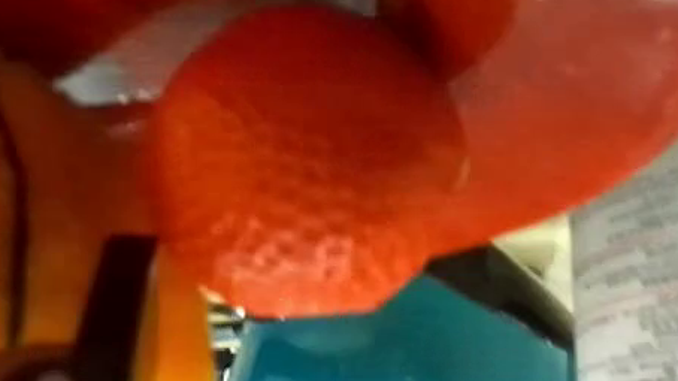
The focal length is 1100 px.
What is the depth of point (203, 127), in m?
0.14
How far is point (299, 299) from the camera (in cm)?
14.0
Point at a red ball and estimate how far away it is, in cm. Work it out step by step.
Position in the image: (308, 163)
Opposite edges: (152, 174), (464, 148)
Span in pixels = √((464 - 152)² + (174 - 148)²) = 313 px
Physical span ≈ 4.1 cm
Distance from the camera = focal length × physical span / span in pixels = 1100 × 4.1 / 313 = 14.4 cm
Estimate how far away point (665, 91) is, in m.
0.15
